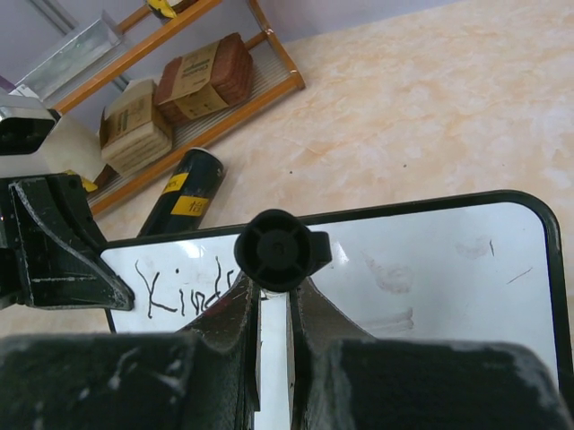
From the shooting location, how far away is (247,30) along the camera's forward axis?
0.619 m

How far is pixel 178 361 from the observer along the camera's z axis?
40mm

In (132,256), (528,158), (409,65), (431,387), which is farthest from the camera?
(409,65)

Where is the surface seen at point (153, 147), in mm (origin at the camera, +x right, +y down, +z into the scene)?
(-206, -109, 542)

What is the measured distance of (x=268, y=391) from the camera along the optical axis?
0.764 ft

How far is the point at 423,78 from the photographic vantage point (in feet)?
1.402

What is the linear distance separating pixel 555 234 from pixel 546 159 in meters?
0.213

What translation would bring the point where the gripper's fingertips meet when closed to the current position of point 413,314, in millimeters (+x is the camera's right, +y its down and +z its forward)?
(72, 32, 39)

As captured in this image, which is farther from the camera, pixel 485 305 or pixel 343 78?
pixel 343 78

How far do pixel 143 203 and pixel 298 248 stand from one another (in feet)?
1.709

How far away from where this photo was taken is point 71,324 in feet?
1.579

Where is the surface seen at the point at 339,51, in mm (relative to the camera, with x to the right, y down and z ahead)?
(79, -252, 529)

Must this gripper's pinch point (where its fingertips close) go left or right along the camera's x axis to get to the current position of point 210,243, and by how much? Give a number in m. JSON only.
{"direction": "left", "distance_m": 0.047}

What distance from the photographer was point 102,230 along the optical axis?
0.565m

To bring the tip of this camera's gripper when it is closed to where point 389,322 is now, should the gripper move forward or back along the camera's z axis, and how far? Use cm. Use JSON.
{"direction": "forward", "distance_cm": 4.5}

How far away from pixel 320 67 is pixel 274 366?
17.57 inches

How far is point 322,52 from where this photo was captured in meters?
0.547

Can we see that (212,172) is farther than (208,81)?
No

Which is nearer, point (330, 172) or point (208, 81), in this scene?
point (330, 172)

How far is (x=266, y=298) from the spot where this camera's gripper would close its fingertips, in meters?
0.082

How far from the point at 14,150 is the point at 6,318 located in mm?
435

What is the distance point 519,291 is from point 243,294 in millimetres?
136

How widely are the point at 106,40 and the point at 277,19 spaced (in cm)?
27.4

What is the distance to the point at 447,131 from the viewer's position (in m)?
0.374

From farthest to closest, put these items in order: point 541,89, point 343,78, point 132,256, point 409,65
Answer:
point 343,78
point 409,65
point 541,89
point 132,256

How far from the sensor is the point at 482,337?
17.6 cm

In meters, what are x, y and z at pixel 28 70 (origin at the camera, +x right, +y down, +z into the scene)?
(-0.376, -0.215, 0.505)
